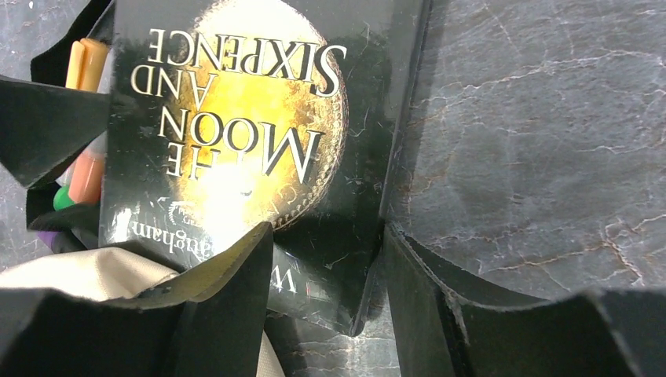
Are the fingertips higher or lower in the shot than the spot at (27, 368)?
higher

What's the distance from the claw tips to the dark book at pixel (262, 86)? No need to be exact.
7 cm

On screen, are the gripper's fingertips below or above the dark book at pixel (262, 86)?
below

